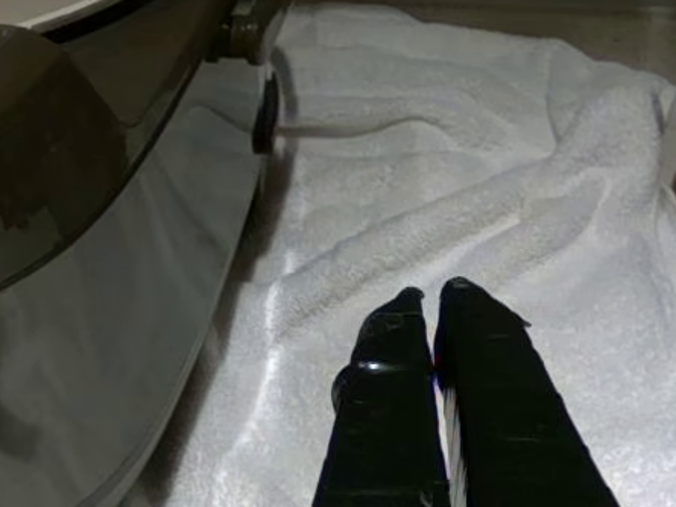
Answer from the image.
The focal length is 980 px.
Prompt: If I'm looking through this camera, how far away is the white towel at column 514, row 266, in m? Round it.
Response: Depth: 0.46 meters.

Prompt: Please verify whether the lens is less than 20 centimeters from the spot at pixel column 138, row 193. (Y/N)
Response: N

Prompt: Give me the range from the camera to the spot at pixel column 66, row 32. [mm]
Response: The depth is 316 millimeters.

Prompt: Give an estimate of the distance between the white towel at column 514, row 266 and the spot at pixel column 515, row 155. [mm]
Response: I get 82 millimeters.

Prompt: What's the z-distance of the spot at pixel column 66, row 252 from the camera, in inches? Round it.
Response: I'd say 10 inches.

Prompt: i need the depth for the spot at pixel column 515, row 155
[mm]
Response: Close to 519 millimeters.

